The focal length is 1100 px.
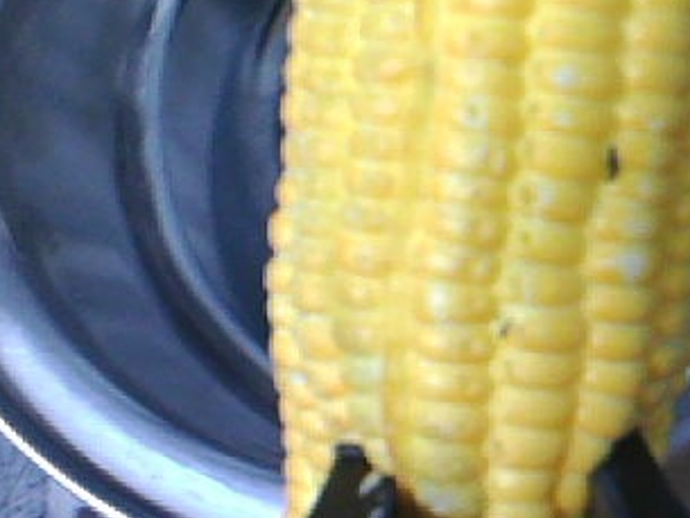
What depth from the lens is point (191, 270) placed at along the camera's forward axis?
30.8 cm

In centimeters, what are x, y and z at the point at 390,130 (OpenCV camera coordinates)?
(0.4, -1.1, 9.0)

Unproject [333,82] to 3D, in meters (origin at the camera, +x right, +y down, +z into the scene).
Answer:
(-0.001, -0.015, 0.096)

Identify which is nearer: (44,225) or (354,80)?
(354,80)

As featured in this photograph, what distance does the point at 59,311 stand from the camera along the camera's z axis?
24.2 cm

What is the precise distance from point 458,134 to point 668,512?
34 millimetres

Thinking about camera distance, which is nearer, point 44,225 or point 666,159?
point 666,159

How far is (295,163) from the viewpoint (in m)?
0.101

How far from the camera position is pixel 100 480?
219 mm

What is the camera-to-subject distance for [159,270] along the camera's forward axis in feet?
0.995

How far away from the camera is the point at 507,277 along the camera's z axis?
3.40 inches

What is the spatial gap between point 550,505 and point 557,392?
12 mm

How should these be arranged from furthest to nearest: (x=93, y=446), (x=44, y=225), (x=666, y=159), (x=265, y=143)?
(x=265, y=143) → (x=44, y=225) → (x=93, y=446) → (x=666, y=159)

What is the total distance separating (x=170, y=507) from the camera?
8.41 inches

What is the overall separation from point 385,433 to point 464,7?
36mm

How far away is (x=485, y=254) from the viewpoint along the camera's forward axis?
3.39 inches

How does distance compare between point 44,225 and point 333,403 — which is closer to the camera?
point 333,403

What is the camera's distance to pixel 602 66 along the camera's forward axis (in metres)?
0.083

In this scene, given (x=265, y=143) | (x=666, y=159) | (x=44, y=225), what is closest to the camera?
(x=666, y=159)

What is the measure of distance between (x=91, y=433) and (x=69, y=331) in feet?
0.083

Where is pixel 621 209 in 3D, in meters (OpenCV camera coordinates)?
(0.022, -0.004, 0.085)

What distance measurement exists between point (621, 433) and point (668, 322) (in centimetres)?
1.0

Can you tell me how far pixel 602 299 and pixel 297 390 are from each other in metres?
0.031
